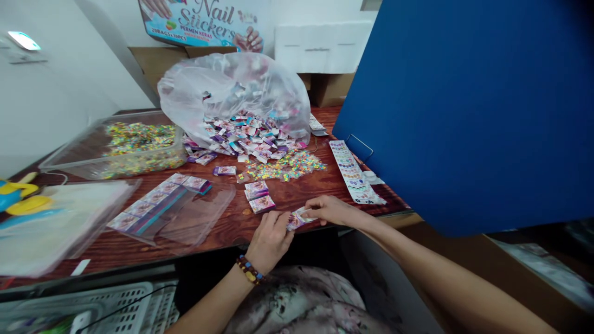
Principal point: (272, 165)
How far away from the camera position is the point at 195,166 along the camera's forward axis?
21.70 inches

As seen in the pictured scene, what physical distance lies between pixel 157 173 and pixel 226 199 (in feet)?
1.052

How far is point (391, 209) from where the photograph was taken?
0.401m

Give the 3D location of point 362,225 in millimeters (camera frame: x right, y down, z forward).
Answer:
(144, 127, 233)

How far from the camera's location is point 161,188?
41.1cm

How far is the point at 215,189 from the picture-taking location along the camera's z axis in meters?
0.478

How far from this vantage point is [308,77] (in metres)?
0.912

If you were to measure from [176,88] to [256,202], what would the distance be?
1.701 ft

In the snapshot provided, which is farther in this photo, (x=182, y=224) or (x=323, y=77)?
(x=323, y=77)

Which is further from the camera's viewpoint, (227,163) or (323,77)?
(323,77)

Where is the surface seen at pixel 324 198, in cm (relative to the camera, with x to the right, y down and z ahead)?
(10.4, 8.5, 29.1)

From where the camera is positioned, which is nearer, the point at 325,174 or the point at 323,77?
the point at 325,174

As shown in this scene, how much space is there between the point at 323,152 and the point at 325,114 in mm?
520

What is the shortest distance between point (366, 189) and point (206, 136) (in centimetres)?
58.7

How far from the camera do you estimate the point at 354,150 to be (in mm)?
580

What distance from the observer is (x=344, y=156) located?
1.775ft

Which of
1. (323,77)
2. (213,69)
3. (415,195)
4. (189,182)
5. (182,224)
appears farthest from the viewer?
(323,77)

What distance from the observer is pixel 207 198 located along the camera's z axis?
0.450 m

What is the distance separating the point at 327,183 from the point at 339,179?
5.2 centimetres

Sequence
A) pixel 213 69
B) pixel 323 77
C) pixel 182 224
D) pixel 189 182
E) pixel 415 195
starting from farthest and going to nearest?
pixel 323 77
pixel 213 69
pixel 415 195
pixel 189 182
pixel 182 224

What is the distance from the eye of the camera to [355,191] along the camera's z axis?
16.33 inches

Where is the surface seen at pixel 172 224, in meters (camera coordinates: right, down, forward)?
(-0.262, 0.206, 0.385)

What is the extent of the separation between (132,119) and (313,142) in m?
0.879
